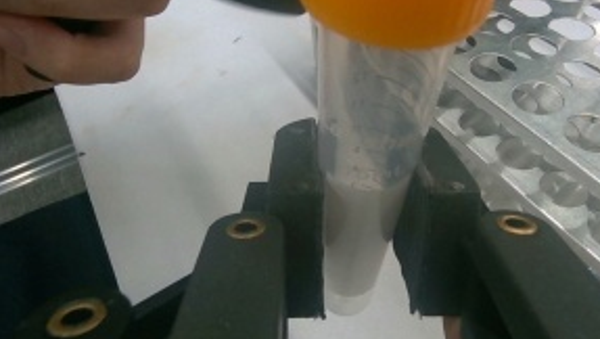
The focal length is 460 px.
Prompt: If I'm looking through this camera, how far away is the surface at (x=44, y=164)? Report lengths in m.
Response: ~1.220 m

Prompt: Figure out whether the surface at (x=243, y=191) or the surface at (x=218, y=9) is nearer the camera.
Response: the surface at (x=243, y=191)

Prompt: Estimate how far the surface at (x=559, y=1) lies from the surface at (x=243, y=191) in the physical scene. Report lengths in m.
Response: ~0.183 m

Prompt: What's the depth to the surface at (x=7, y=308)? Report lengths in m.
Response: ~0.256 m

Prompt: How far off is the surface at (x=93, y=314) from whoever took this picture? Report lengths in m.
Response: ~0.061 m

Prompt: Tell me the distance from the viewpoint to the surface at (x=536, y=143). Report lengths in m.
Response: ~0.157 m

Prompt: How far is the surface at (x=218, y=9) away from the surface at (x=44, y=164)? Report lengths in m.
Response: ~1.044 m

Prompt: How far does the camera sit from the surface at (x=559, y=1)? Report lengths in m.
Response: ~0.207 m

